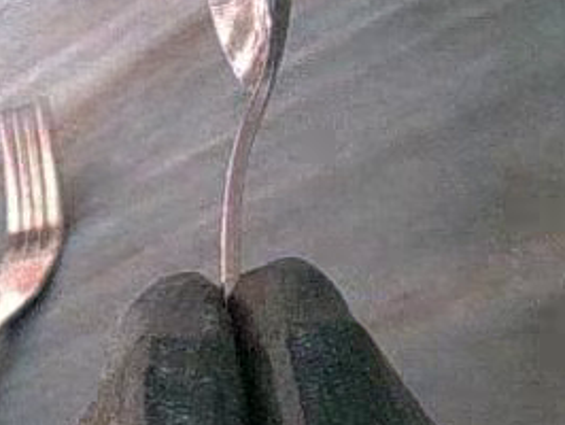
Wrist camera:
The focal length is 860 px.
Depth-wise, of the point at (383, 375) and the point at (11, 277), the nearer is the point at (383, 375).
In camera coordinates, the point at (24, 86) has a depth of 27.2 cm.
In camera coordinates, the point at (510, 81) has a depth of 14.2 cm.
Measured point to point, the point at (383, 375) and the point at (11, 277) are 15.5 cm apart.
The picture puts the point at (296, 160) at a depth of 16.7 cm.
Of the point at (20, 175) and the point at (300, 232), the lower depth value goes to the point at (300, 232).
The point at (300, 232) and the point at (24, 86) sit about 15.1 cm from each other.
